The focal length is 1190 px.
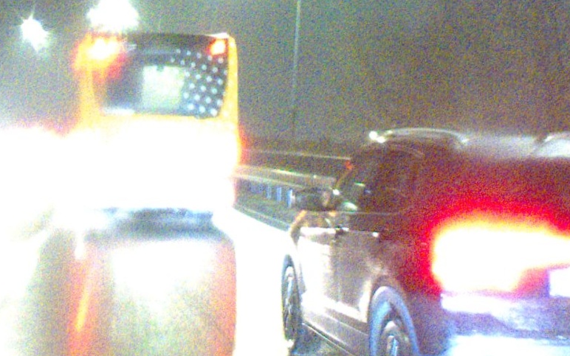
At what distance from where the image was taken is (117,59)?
18.3 m

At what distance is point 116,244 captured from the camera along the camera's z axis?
59.6 ft

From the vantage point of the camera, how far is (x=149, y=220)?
1847 cm

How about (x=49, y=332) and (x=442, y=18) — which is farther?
(x=442, y=18)

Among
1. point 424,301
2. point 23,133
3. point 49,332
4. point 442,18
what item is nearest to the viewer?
point 424,301

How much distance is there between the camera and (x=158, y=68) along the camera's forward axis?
18.3 m

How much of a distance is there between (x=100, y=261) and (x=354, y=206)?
11.6m

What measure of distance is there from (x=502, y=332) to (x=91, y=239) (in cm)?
1306

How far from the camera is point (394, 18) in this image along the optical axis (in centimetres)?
3810

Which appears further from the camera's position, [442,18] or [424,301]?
[442,18]

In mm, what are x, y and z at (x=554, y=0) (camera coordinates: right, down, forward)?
(8138, -5138, 36533)

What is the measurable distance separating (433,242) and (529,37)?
3271 centimetres

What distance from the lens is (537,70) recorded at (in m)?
37.2

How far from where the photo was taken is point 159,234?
18.6 meters

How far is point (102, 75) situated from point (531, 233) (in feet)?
44.7

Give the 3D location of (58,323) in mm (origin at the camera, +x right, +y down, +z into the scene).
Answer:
(-1887, 1159, 9897)

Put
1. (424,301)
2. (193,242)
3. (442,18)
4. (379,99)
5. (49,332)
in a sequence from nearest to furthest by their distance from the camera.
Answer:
(424,301)
(49,332)
(193,242)
(442,18)
(379,99)

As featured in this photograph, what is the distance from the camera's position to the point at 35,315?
10.2 m

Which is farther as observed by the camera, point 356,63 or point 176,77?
point 356,63

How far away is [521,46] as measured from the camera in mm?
37781

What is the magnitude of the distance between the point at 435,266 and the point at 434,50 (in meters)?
31.8

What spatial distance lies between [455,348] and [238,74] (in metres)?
13.6

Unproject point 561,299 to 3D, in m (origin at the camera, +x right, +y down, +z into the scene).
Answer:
(1.19, 0.50, 5.28)
